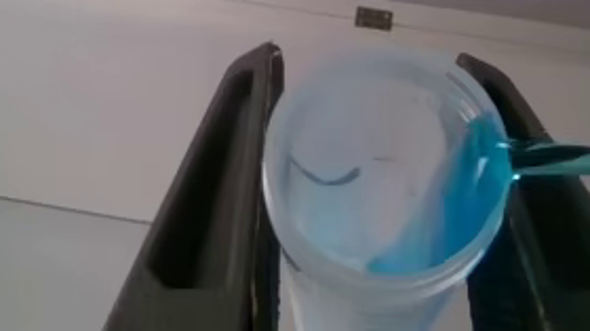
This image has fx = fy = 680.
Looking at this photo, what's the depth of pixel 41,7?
about 84.7 cm
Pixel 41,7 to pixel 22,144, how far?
about 28.0 cm
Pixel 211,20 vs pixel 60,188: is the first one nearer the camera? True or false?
true
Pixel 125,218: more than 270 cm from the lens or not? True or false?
false
